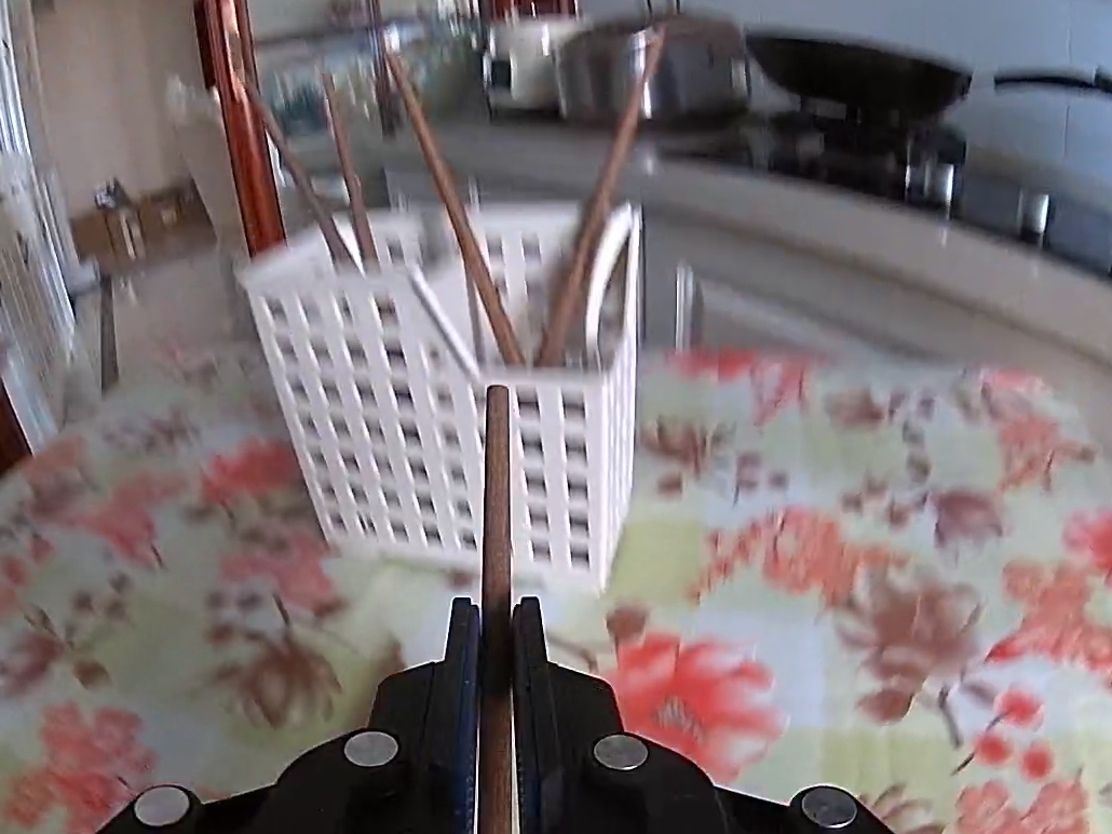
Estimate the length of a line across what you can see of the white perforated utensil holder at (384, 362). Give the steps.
Real size ~ 15.8 cm
Edges: (435, 564), (440, 224)
Size in the image = sqrt((440 - 435)**2 + (564 - 224)**2) = 340 px
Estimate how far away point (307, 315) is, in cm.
25.1
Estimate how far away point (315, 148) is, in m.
1.373
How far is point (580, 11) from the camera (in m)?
1.372
